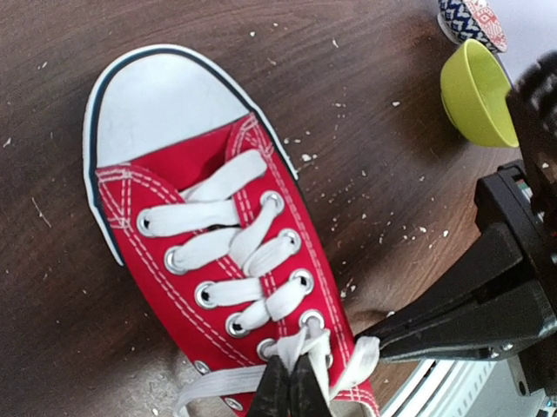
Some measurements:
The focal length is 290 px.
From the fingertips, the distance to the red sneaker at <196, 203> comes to 67 mm.
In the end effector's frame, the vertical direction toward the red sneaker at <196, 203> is up.
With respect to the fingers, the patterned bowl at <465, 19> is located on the right.
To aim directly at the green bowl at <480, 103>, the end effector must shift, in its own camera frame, up.
